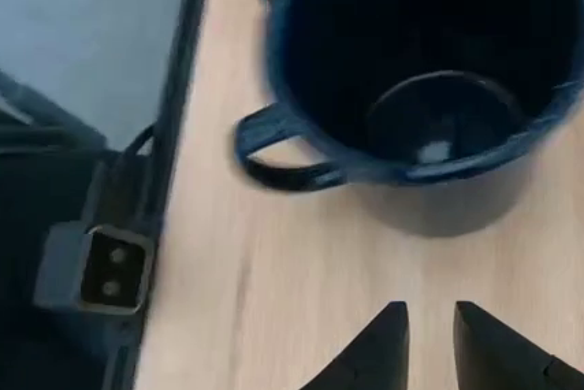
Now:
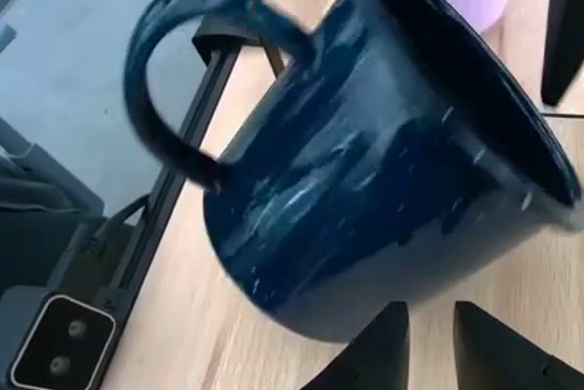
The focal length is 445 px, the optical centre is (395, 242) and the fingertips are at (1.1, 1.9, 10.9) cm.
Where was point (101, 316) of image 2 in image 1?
[134, 246]
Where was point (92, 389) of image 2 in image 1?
[141, 309]
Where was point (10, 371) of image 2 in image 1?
[74, 295]
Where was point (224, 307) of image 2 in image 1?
[246, 219]
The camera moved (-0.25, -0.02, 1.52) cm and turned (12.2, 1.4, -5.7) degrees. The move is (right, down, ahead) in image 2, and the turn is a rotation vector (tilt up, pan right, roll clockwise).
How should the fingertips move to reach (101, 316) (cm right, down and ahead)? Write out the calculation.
Match in image 1: (134, 246)
Lens distortion: small
Corrected for the turn = (134, 246) rotated by (-12.2, -1.4, 5.7) degrees = (110, 315)
Shift in x = 110 - 101 = 9 px, too small to triangulate
Estimated depth ~ 23.0 cm
Right of the camera = (x - centre x) * depth / focal length = (101 - 395) * 23.0 / 445 = -15.2 cm
Down from the camera = (y - centre y) * depth / focal length = (316 - 242) * 23.0 / 445 = 3.8 cm
Offset = (right, down, depth) - fingertips = (-15.2, 3.8, 23.0) - (1.1, 1.9, 10.9) = (-16.3, 1.9, 12.1) cm
Between the fingers? no
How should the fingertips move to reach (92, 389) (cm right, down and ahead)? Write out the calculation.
Match in image 1: (141, 309)
Lens distortion: small, but the point shifts too little to triangulate reliably
Estimated depth ~ 22.9 cm
Right of the camera ~ -15.8 cm
Down from the camera ~ 7.6 cm
Offset = (right, down, depth) - fingertips = (-15.8, 7.6, 22.9) - (1.1, 1.9, 10.9) = (-16.9, 5.7, 12.0) cm
Between the fingers? no
